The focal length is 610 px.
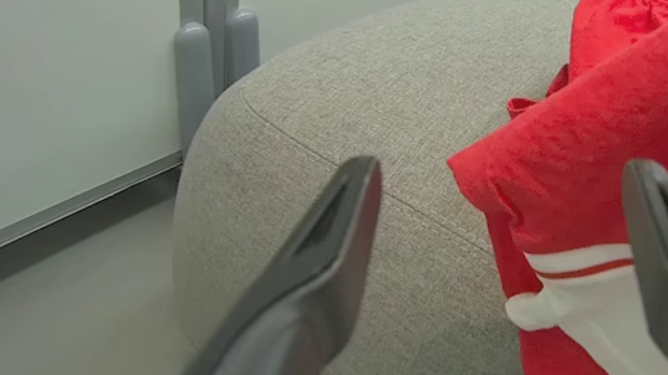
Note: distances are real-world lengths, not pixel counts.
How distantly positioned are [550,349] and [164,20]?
54.2 cm

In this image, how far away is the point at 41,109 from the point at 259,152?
312mm

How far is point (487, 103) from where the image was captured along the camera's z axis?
375 millimetres

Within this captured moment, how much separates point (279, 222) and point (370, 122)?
0.263 ft

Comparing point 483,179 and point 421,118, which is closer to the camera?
point 483,179

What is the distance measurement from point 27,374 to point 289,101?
0.388 metres

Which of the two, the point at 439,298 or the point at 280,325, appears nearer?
the point at 280,325

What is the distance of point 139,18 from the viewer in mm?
637

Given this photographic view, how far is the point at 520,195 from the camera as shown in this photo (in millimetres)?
198

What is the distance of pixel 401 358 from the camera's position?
1.110 ft

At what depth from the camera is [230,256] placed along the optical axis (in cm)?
41.2

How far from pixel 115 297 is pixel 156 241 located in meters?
0.083

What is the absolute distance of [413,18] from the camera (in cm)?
47.8

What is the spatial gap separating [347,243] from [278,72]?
1.165ft

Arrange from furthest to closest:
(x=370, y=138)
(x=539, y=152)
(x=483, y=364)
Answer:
(x=370, y=138), (x=483, y=364), (x=539, y=152)

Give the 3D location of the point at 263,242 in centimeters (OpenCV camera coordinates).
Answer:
(-4.0, 3.2, 38.9)

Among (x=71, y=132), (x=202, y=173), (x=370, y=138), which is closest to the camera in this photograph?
(x=370, y=138)

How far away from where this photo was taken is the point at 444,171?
0.340 meters

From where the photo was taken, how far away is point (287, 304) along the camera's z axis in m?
0.080

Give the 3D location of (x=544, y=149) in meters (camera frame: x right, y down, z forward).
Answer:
(0.067, -0.012, 0.187)

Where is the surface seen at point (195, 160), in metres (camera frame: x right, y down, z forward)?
(-0.088, -0.019, 0.438)

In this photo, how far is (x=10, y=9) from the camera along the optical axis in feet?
1.803

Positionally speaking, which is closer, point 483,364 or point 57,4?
point 483,364
